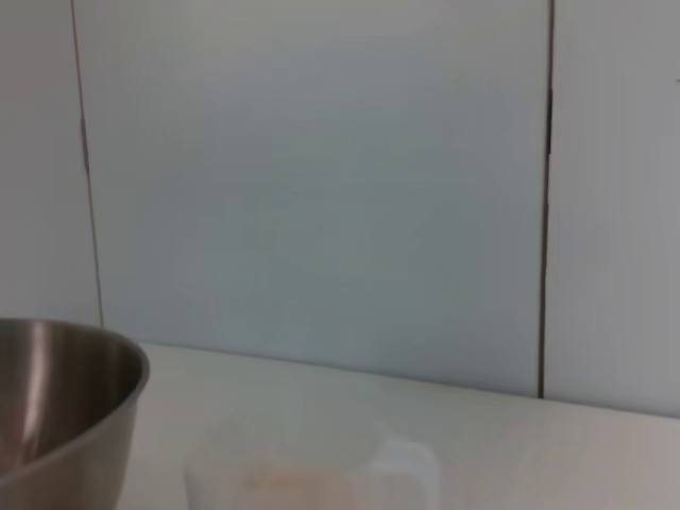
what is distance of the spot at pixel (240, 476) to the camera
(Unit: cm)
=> About 35.6 cm from the camera.
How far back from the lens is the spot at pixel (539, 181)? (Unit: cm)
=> Roughly 43.5 cm.
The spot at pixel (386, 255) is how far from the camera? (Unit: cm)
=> The spot at pixel (386, 255) sits about 49.0 cm away.
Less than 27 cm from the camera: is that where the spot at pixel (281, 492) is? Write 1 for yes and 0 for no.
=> 0
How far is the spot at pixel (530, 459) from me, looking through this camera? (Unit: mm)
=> 373 mm or so.
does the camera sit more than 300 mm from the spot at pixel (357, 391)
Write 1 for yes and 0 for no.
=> 1
